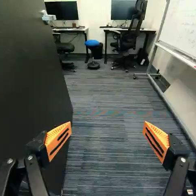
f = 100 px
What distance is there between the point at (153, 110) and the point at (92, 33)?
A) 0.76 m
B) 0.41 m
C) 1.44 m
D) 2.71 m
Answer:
D
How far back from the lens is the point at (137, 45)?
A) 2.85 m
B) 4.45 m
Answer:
A
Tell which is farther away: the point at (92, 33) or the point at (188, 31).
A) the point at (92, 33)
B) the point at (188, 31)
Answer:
A
